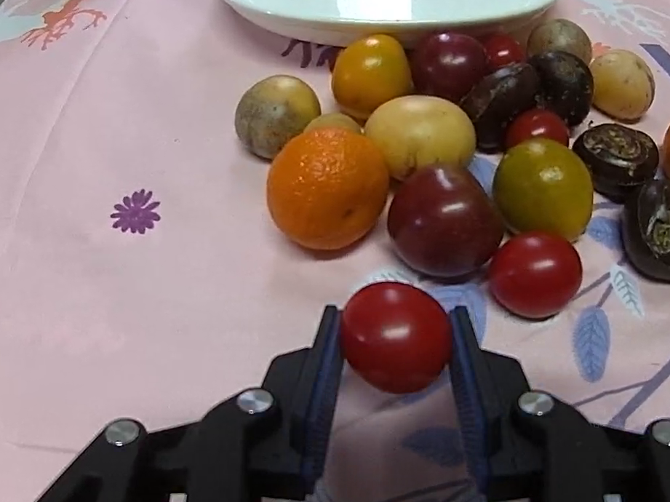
> What would you say the width of the small red tomato at <395, 331> is? Roughly is fine.
3 centimeters
> Range to the small red tomato at <395, 331>?
[A] 10 centimeters [B] 5 centimeters
A
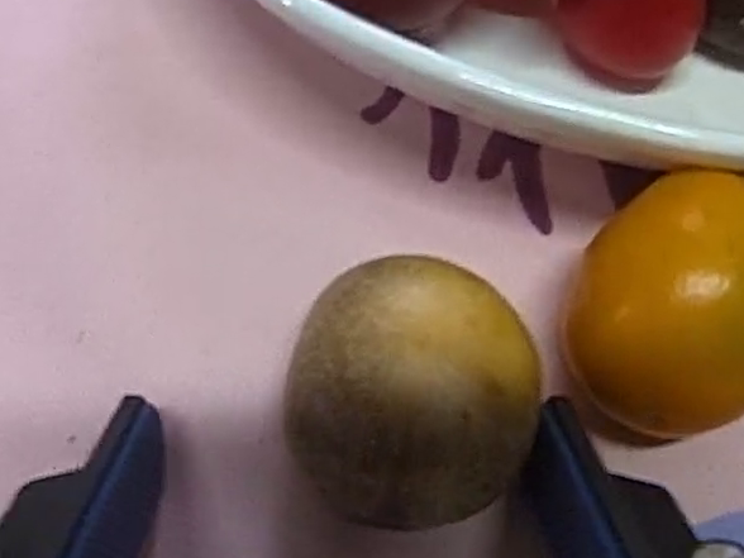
> What would you say the width of the round tan-brown fruit at <415, 368> is?
[A] 4 centimeters [B] 2 centimeters [C] 9 centimeters [D] 6 centimeters
A
> Range to the round tan-brown fruit at <415, 368>?
[A] 10 centimeters [B] 5 centimeters
A
